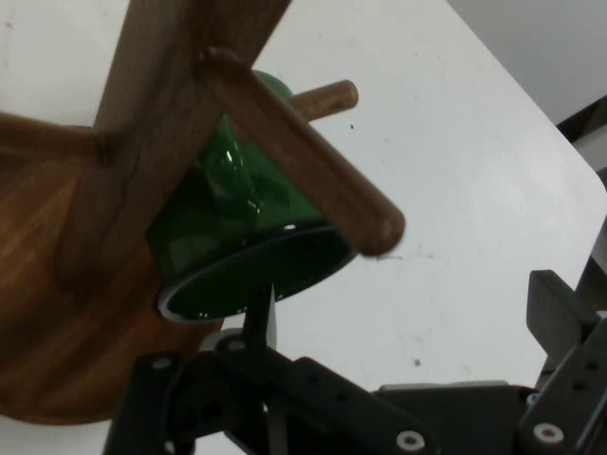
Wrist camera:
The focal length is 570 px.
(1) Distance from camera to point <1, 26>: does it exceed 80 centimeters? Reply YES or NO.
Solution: NO
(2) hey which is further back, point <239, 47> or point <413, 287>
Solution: Point <413, 287>
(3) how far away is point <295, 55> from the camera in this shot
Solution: 43.2 centimeters
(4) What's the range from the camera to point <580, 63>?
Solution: 92.6 centimeters
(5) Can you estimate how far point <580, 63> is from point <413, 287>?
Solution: 70.6 centimeters
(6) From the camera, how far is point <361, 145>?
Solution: 43.2 centimeters
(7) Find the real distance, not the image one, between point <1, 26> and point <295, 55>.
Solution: 19.7 centimeters
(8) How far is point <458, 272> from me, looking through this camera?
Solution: 43.3 centimeters
